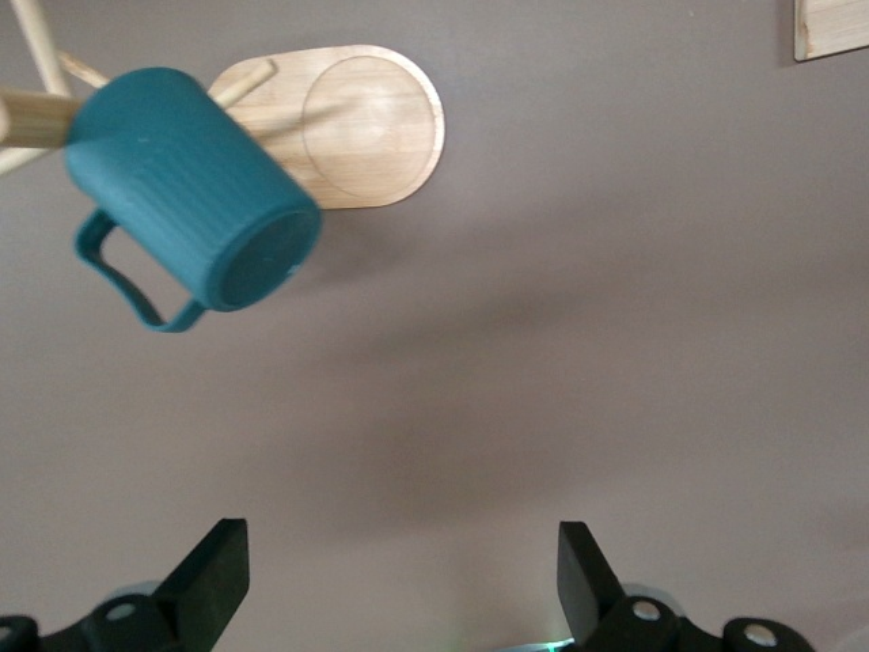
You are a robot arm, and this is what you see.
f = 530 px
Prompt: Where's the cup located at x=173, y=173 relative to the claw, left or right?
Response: left

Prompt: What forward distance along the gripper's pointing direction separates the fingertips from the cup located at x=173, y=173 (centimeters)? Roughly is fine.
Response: approx. 8 centimeters

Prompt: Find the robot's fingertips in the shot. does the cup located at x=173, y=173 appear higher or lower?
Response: higher

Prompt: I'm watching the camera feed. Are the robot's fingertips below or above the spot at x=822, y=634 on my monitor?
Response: above

